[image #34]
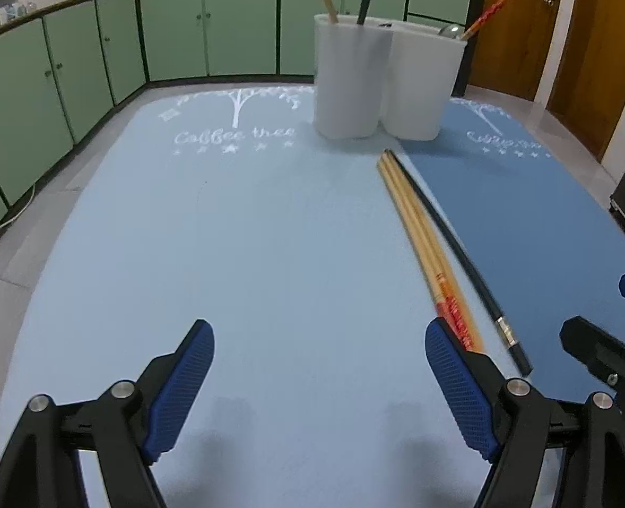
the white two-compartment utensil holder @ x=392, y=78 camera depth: 11 inches
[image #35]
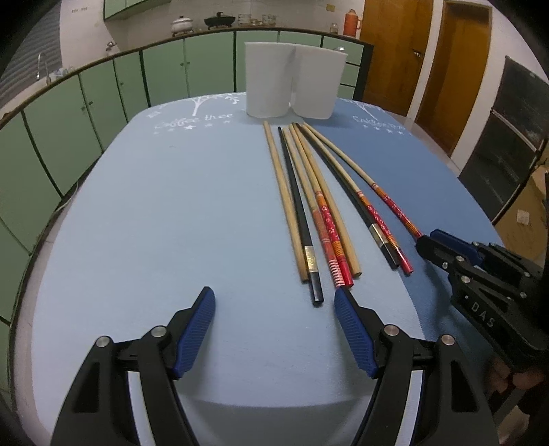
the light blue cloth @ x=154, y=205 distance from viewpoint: 7 inches
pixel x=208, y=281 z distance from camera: 5 inches
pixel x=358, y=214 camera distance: 7 inches
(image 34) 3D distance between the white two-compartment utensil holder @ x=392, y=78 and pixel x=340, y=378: 11 inches
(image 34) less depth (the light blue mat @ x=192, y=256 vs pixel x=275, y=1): the light blue mat @ x=192, y=256
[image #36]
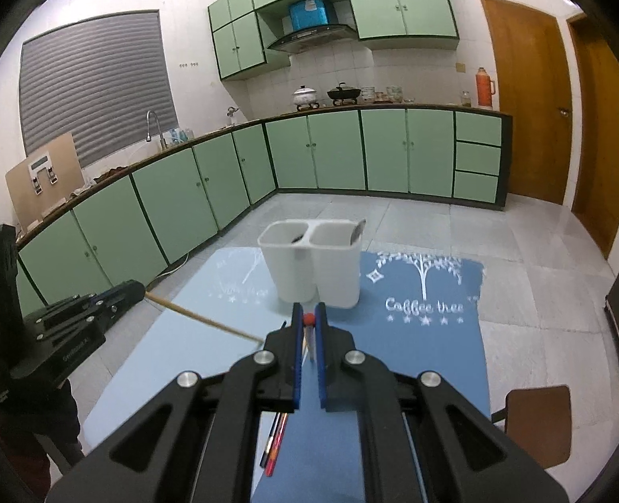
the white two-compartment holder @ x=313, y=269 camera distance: 14 inches
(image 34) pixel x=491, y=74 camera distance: 81 inches
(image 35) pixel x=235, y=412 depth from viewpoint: 3 inches
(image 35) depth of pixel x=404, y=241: 6 inches
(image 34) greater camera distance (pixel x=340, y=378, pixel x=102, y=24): pixel x=102, y=24
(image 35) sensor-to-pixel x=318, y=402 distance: 3 inches
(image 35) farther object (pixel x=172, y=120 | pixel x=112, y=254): pixel x=172, y=120
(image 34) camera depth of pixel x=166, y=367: 3 inches
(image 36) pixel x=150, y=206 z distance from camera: 51 inches
